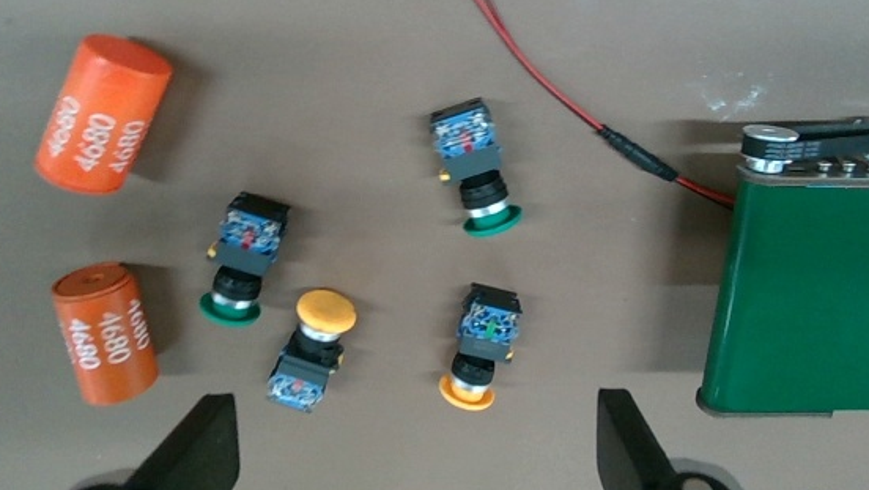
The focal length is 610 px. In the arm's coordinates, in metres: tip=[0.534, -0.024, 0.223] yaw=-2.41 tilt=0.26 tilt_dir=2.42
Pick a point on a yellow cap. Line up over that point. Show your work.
Yellow cap: at (326, 309)
Spot straight below the gripper: (431, 148)
Offset right in the picture ≈ -0.070 m
Offset up in the picture ≈ -0.099 m
Picture right, in the arm's axes = (cos(yaw), sin(yaw)) = (cos(-2.41), sin(-2.41)) = (-0.744, -0.668)
Picture up, in the arm's axes = (-sin(yaw), cos(yaw)) = (0.668, -0.744)
Move = offset right * picture right + offset up * picture up = -0.070 * (-0.744, -0.668) + (-0.099) * (0.668, -0.744) = (-0.014, 0.120) m
New position = tip + move = (0.534, -0.024) + (-0.014, 0.120) = (0.520, 0.096) m
Length of the move = sqrt((-0.014)^2 + 0.120^2) = 0.121 m
Lined up already (within 0.02 m)? 0.121 >= 0.02, so no
